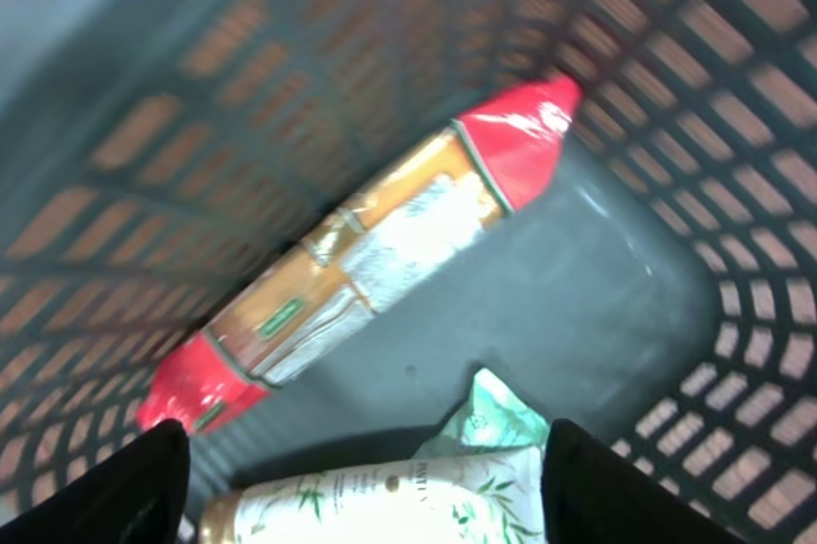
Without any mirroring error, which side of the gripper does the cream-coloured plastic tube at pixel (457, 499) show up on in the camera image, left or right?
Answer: Right.
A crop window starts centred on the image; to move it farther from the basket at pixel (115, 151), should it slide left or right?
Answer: Right.
